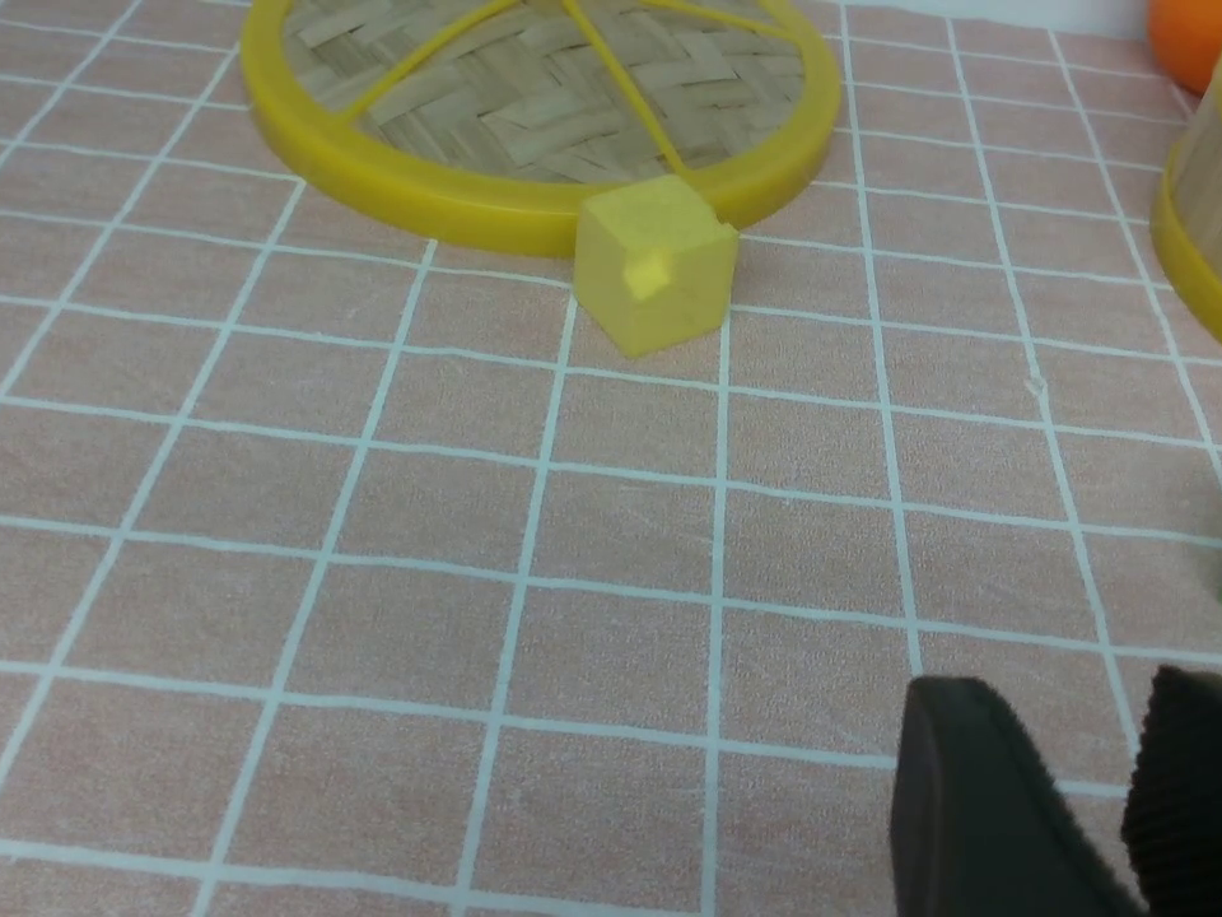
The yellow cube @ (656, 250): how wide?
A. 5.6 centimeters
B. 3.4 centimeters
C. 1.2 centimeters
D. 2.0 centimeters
A. 5.6 centimeters
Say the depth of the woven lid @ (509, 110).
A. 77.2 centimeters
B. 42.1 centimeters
B. 42.1 centimeters
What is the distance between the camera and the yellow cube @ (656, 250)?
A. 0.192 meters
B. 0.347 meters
B. 0.347 meters
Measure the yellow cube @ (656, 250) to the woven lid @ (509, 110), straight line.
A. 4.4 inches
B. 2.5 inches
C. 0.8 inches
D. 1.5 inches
A. 4.4 inches
